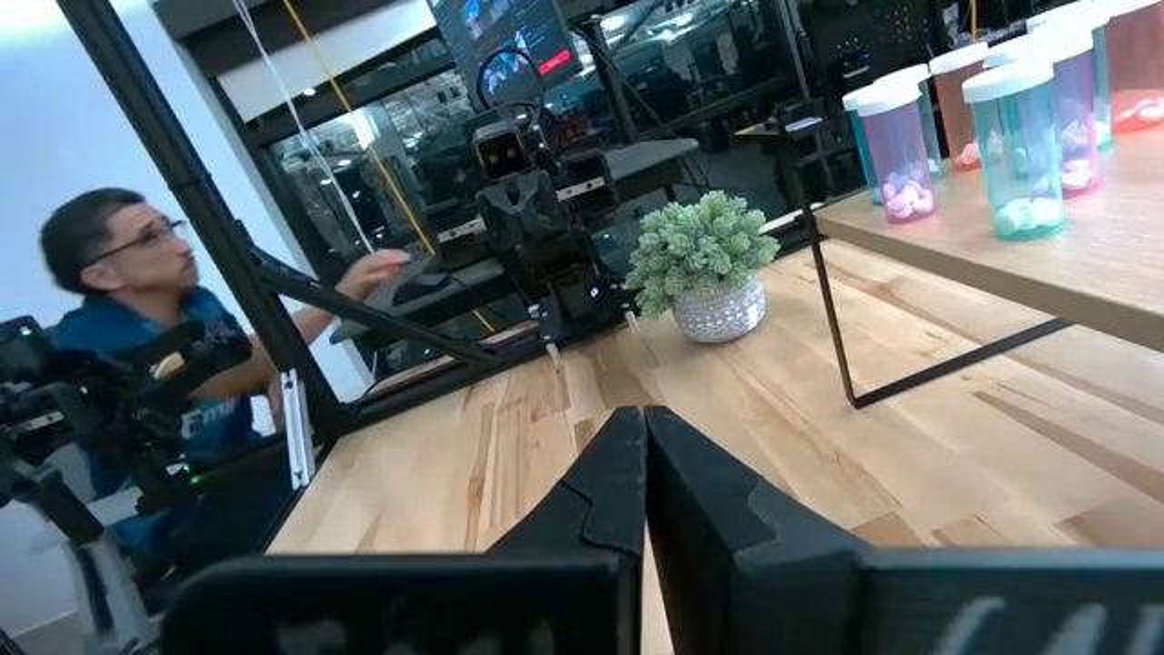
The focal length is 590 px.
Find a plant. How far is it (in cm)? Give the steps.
Pixel: (701, 251)
Edges: (631, 271), (760, 227)
Span in the image = √((760 − 631)² + (271 − 227)²) = 136 px
Actual span ≈ 13.1 cm
Distance from the camera = focal length × actual span ÷ span in the image = 590 × 13.1 ÷ 136 = 56.8 cm
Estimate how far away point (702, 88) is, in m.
3.674
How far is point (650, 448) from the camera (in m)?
0.088
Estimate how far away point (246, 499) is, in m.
0.705
